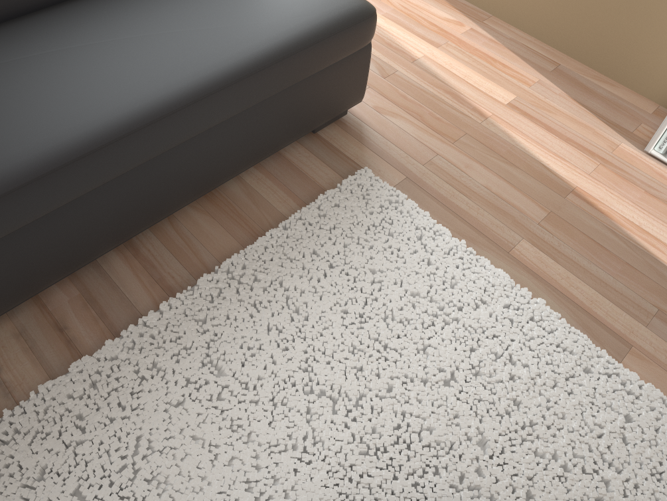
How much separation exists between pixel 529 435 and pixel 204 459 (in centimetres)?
77

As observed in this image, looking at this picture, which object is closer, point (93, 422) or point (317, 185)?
point (93, 422)

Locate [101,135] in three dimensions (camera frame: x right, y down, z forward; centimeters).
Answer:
(-54, -27, 133)

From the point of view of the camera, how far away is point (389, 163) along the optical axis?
2005mm

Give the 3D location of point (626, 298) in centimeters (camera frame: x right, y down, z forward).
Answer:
(86, 14, 176)

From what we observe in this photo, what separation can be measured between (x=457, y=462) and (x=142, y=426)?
28.7 inches

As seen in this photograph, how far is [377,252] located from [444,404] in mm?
470

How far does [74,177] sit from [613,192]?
171cm

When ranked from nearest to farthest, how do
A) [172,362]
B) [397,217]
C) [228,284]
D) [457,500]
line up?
1. [457,500]
2. [172,362]
3. [228,284]
4. [397,217]

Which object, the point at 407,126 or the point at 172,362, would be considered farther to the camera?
the point at 407,126

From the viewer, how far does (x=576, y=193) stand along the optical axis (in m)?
2.00

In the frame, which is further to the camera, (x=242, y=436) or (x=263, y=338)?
(x=263, y=338)

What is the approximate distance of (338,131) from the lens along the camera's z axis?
6.82ft

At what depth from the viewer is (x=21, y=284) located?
1.46 m

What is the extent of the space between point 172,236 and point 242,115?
16.5 inches

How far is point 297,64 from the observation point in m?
1.63

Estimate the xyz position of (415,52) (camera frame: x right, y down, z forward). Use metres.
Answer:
(0.35, -0.84, 2.41)

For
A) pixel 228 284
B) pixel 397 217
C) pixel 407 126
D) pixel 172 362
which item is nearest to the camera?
pixel 172 362

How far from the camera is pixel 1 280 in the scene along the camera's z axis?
1.41 m

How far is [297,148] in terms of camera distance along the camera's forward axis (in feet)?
6.60

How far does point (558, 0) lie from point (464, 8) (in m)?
0.44

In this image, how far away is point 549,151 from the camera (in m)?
2.11

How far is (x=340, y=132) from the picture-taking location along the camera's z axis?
208 centimetres
